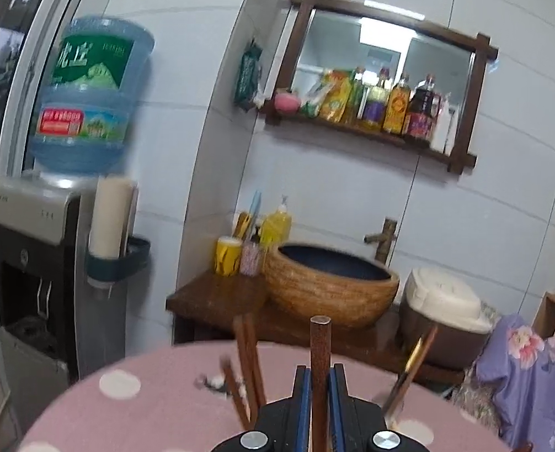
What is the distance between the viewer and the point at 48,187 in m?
0.638

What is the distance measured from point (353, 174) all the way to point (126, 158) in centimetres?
74.7

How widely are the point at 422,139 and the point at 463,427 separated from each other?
83.9 centimetres

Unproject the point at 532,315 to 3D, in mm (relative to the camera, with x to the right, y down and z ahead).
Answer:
(1045, 328, 1065)

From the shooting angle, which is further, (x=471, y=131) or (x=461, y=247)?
(x=461, y=247)

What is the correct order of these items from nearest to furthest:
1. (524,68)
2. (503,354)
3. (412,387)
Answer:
1. (412,387)
2. (503,354)
3. (524,68)

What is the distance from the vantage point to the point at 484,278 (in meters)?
1.102

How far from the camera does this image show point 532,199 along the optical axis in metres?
1.028

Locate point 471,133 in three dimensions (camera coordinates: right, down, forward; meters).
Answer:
(0.661, -0.354, 1.024)

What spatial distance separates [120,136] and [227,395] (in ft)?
2.169

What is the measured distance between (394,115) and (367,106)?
0.091 meters

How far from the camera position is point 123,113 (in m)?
0.753

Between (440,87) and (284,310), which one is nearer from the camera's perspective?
(284,310)

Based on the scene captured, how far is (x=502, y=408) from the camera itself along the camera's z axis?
2.031 ft

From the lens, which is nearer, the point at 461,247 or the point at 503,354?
the point at 503,354

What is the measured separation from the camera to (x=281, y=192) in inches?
47.92

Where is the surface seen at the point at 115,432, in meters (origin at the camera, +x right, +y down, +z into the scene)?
(-0.229, 0.259, 0.352)

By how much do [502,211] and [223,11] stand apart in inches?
45.08

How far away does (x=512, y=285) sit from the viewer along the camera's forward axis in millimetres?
1078

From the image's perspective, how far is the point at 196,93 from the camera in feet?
2.700

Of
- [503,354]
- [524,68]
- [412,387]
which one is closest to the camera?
[412,387]

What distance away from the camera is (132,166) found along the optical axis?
2.883 ft

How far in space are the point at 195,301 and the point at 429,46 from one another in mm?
1177
